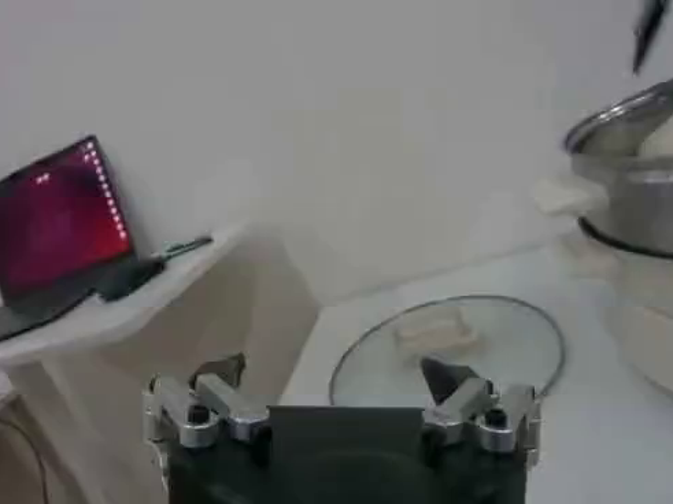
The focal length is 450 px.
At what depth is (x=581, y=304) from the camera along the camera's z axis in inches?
21.93

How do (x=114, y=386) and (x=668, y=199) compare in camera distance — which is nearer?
(x=668, y=199)

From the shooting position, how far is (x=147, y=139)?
0.817 m

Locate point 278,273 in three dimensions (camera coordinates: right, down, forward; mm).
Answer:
(-112, 41, 868)

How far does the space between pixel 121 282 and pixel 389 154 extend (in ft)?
1.494

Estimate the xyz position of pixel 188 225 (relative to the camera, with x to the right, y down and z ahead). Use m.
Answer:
(-0.288, -0.052, 0.865)

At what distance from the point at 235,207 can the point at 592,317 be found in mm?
590

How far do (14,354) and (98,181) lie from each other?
0.399m

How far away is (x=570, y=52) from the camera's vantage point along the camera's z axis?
0.640m

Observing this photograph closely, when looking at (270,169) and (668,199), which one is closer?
(668,199)

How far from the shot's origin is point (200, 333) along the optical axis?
96.0cm

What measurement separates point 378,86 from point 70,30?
55.9 cm

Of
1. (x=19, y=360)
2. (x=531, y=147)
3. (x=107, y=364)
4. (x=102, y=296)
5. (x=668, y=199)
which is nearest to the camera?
(x=668, y=199)

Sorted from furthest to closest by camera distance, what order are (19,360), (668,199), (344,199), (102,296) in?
(344,199), (102,296), (19,360), (668,199)

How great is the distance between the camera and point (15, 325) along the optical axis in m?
0.676

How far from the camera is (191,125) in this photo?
2.601ft

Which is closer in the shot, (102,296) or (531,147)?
(102,296)

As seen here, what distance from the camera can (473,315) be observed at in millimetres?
623

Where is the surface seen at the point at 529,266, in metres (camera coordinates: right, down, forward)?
(0.288, 0.022, 0.691)

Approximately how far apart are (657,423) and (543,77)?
0.480m

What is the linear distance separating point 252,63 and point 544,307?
1.877 feet

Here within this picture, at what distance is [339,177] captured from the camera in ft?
2.542

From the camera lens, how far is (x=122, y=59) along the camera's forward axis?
775 mm
